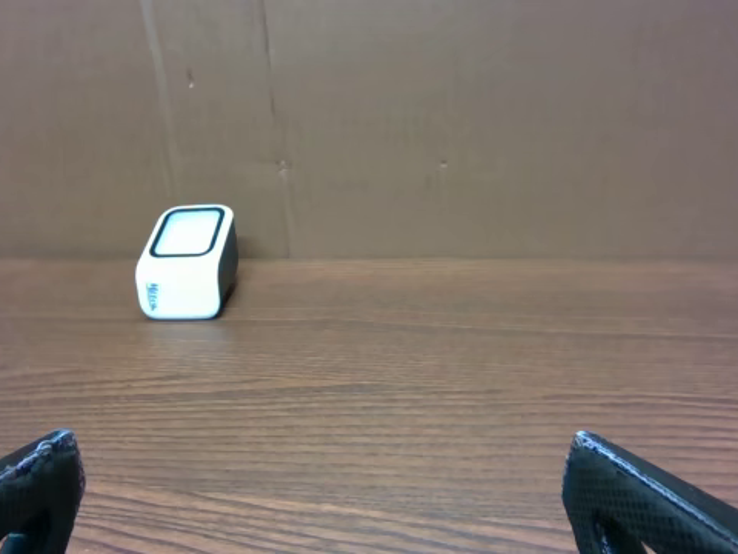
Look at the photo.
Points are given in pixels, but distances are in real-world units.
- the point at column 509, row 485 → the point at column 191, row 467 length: 0.209 m
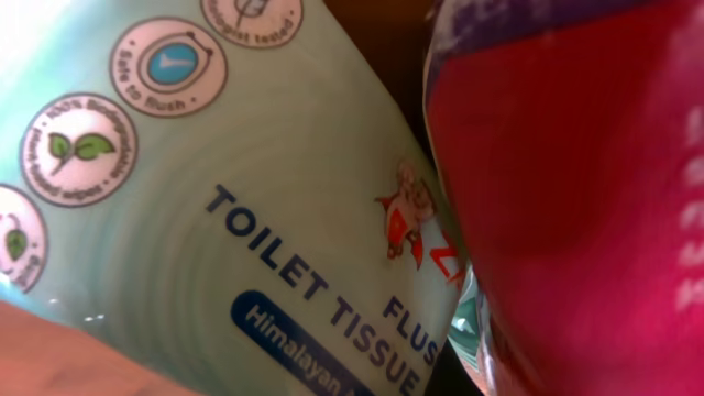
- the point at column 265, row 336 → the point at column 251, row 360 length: 0.005 m
